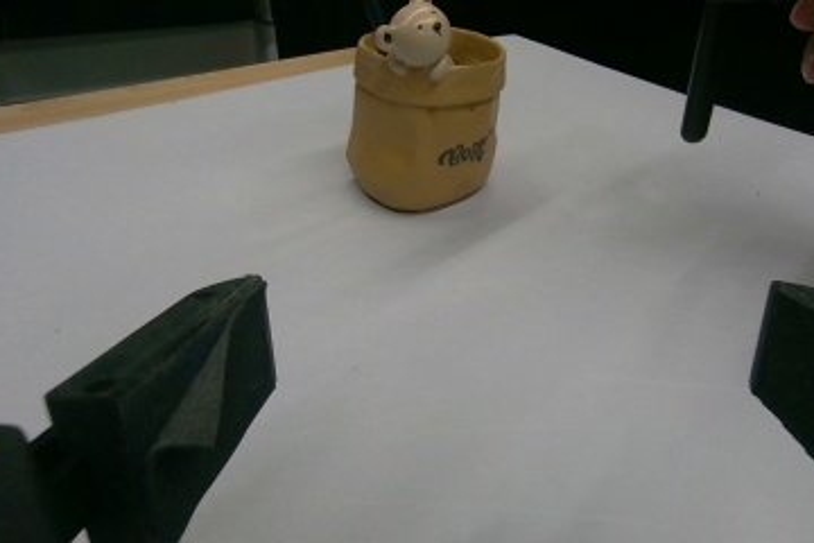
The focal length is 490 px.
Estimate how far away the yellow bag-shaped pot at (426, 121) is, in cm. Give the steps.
Actual size ≈ 7.4 cm
Edge pixels: (354, 98), (496, 116)
Apparent size = √((496 - 354)² + (116 - 98)²) = 143 px
Distance from the camera = focal length × actual size / apparent size = 490 × 7.4 / 143 = 25.4 cm
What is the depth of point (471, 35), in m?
0.273
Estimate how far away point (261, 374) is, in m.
0.084
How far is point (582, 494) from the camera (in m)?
0.159
